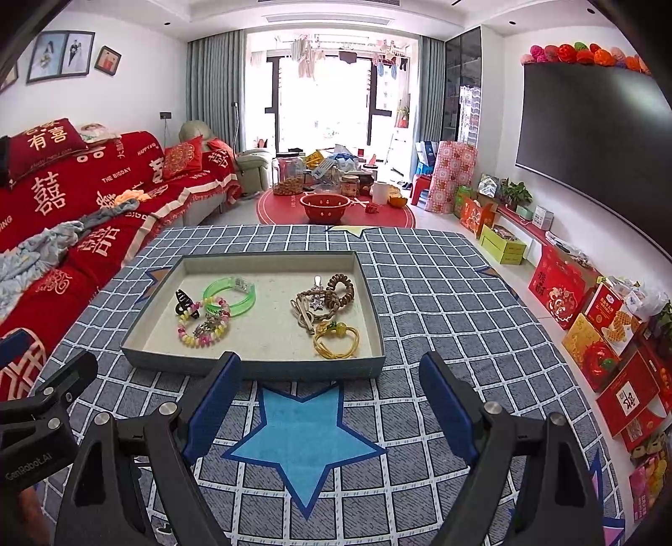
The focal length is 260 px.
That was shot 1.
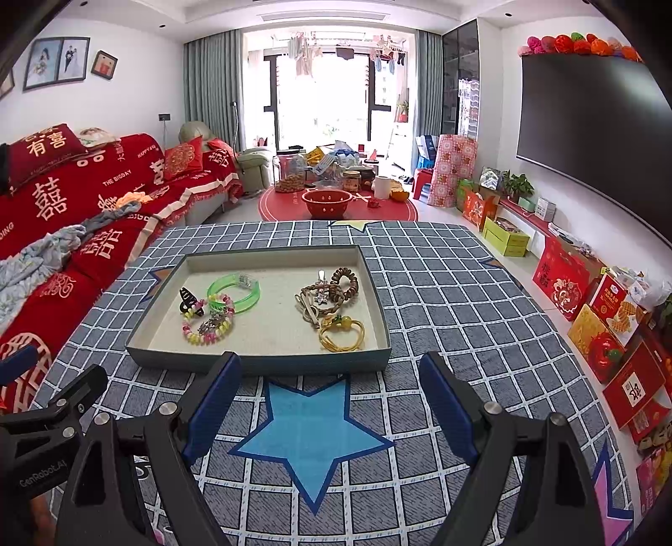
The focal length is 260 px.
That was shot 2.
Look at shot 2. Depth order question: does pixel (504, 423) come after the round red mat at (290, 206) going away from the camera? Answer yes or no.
No.
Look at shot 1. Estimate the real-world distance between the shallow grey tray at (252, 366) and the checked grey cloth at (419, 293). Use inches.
10.4 inches.
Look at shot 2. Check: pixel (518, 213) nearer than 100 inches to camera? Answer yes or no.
Yes.
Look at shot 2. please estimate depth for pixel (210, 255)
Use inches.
15.3 inches.
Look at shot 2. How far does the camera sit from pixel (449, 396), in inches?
2.9 inches.
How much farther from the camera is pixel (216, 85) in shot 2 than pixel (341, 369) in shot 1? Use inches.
83.1 inches.
